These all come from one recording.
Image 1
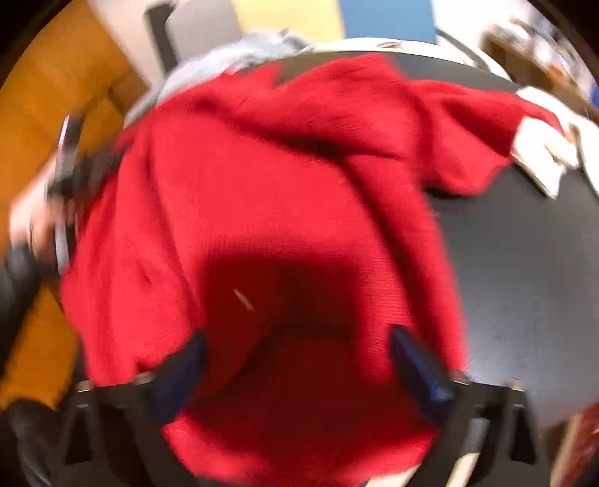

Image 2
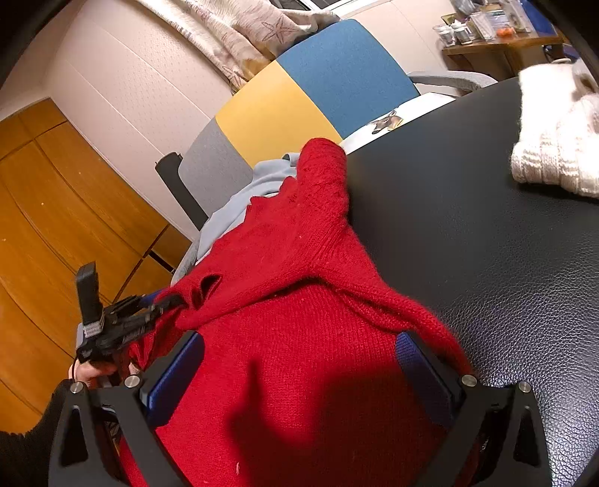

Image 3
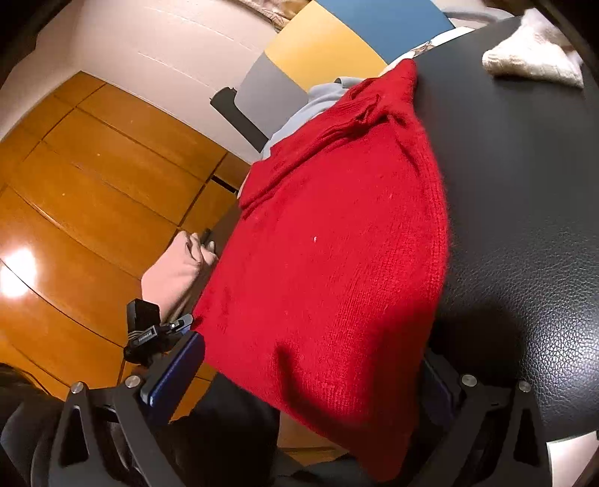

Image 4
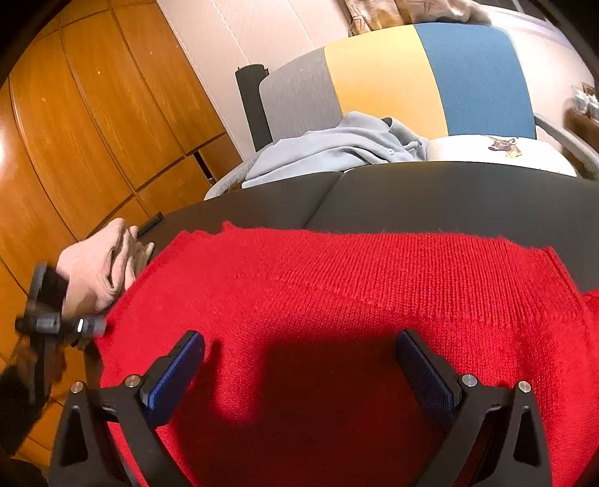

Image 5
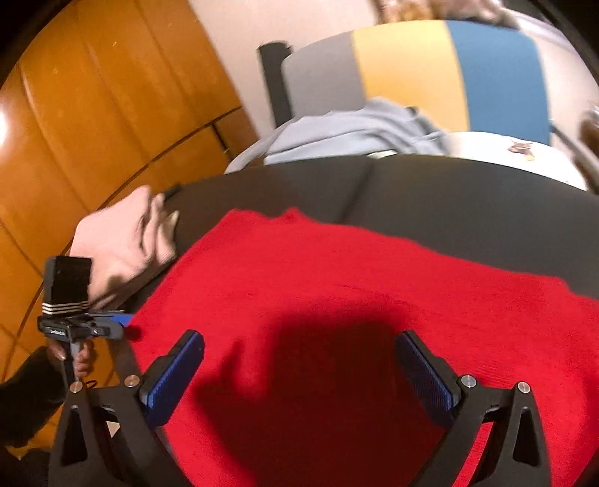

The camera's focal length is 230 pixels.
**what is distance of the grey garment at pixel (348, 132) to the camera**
622 millimetres

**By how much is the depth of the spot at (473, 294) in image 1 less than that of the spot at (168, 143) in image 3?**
1136 millimetres

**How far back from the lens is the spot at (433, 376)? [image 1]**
71 millimetres

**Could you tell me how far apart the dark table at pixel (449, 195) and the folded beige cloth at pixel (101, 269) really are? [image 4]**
536 millimetres

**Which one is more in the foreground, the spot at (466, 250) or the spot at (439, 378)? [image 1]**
The spot at (439, 378)

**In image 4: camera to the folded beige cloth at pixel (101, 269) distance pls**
293 millimetres

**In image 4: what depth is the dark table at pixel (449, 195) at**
220 millimetres

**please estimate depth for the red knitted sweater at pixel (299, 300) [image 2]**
184 millimetres

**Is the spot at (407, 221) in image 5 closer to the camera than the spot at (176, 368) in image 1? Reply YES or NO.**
NO

